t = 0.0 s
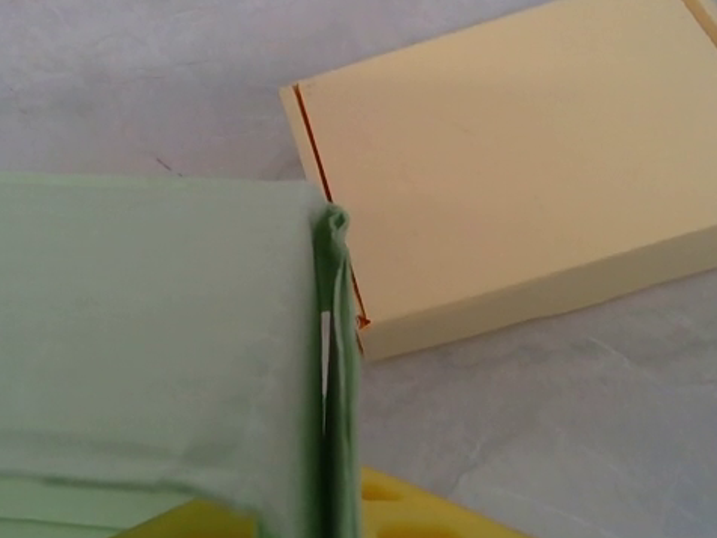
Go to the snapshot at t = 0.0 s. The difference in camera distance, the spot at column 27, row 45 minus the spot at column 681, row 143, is four inches.
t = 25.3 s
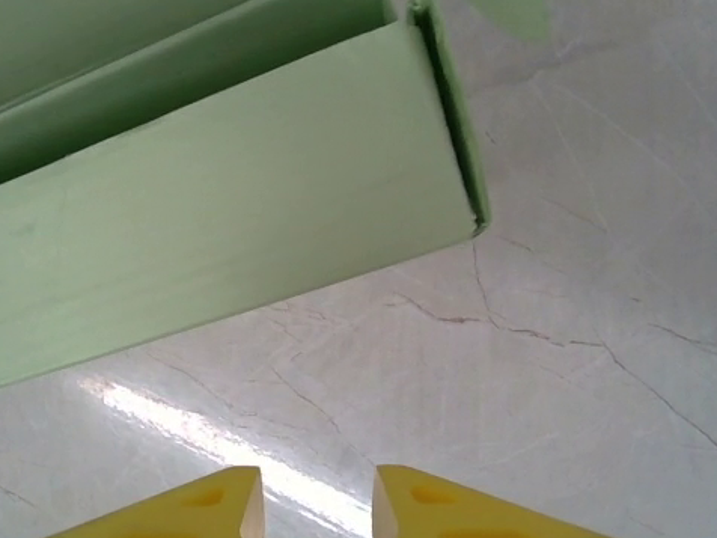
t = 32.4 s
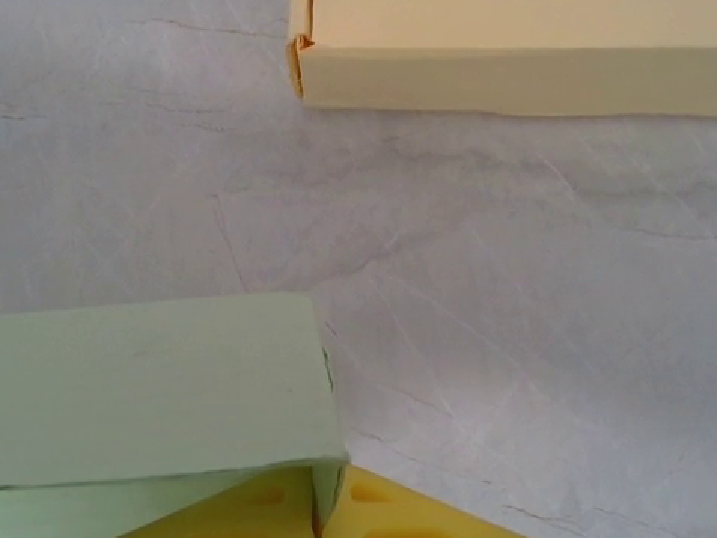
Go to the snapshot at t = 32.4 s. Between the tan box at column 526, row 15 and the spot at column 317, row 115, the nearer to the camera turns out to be the tan box at column 526, row 15.
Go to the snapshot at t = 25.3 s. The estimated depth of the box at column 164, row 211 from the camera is four inches.
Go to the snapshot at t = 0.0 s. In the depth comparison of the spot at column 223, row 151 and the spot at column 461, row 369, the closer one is the spot at column 461, row 369.
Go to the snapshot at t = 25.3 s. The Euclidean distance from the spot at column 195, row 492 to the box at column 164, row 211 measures two inches.
